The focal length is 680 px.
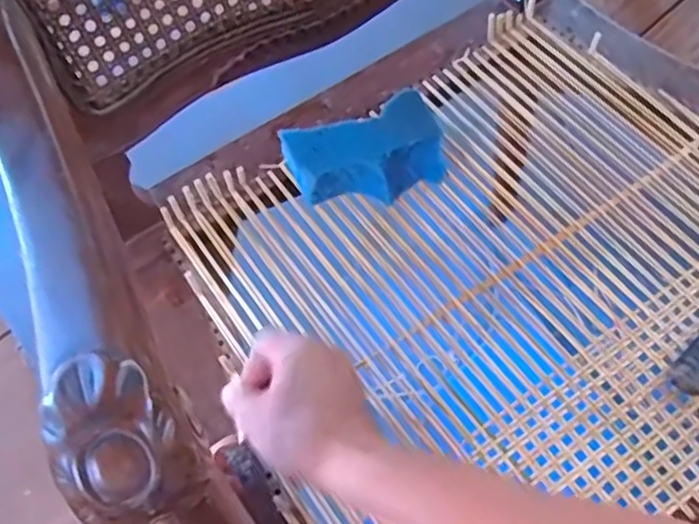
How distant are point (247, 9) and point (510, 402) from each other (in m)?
0.358

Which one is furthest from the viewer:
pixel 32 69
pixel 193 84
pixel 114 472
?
pixel 193 84

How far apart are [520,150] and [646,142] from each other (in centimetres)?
11.2

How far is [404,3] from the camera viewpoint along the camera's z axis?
3.442 ft

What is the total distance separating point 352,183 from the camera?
0.589 metres

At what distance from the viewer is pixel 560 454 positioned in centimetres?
47.9

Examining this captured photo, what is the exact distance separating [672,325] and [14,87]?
1.551ft

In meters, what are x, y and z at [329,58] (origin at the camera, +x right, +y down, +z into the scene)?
(-0.031, -0.320, 1.071)

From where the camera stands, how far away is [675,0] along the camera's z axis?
1.206 meters

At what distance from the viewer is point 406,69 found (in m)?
0.654

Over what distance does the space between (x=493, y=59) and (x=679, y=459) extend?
1.304 feet

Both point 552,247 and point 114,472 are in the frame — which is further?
point 552,247

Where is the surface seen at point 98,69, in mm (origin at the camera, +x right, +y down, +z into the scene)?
(-178, -137, 489)

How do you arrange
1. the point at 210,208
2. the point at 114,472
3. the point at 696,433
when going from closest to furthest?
the point at 114,472, the point at 696,433, the point at 210,208

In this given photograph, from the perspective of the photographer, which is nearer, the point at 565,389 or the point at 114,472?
the point at 114,472

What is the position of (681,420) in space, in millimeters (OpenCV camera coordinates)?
(240, 115, 482)

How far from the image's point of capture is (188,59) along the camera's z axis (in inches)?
20.60

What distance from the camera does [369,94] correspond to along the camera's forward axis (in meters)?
0.649

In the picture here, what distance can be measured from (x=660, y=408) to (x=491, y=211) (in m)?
0.206

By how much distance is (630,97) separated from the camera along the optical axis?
2.040 ft

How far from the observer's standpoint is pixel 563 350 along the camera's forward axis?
51.6 centimetres

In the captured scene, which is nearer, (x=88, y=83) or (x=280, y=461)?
(x=280, y=461)

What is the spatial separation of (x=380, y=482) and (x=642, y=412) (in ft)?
0.762
